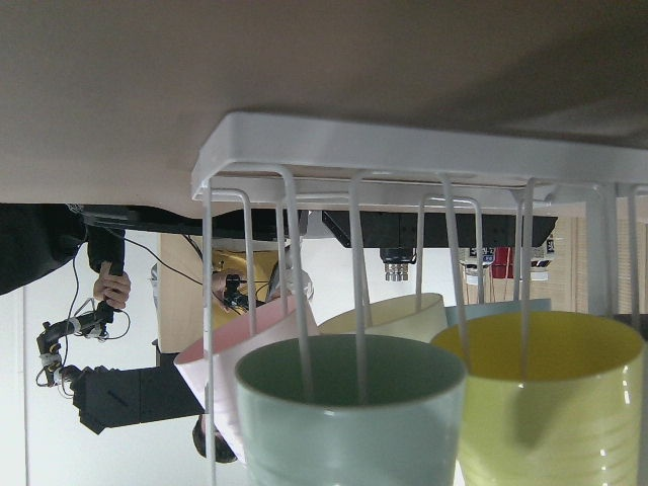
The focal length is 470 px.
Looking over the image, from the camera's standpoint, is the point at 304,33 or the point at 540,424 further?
the point at 540,424

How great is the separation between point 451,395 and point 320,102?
8.9 centimetres

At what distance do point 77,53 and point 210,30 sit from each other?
3.1 cm

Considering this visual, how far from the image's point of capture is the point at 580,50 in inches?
3.67

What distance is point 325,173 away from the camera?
0.26 meters

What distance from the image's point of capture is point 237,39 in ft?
0.29

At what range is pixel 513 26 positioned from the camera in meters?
0.08

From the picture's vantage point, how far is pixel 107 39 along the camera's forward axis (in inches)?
3.48

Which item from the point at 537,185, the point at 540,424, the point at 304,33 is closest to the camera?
the point at 304,33

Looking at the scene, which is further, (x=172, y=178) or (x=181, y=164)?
(x=172, y=178)

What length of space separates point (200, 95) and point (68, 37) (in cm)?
3.9

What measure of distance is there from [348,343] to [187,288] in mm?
974

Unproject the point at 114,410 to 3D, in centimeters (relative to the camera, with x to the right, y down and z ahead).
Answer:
(-45.8, 36.0, 102.8)

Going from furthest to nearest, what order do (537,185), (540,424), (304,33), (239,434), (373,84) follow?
(537,185) → (239,434) → (540,424) → (373,84) → (304,33)

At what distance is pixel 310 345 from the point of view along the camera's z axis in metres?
0.18

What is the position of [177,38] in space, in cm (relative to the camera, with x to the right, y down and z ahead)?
(-2.7, -3.9, 8.8)

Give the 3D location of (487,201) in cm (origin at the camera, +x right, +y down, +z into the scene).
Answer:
(11.3, -3.0, 32.7)

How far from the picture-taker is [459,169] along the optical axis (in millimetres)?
164

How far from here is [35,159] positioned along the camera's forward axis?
21.6 centimetres

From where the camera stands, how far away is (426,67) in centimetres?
10.3

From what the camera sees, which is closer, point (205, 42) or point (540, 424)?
point (205, 42)

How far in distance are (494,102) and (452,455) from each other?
0.10 meters

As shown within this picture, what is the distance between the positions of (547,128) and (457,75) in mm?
67
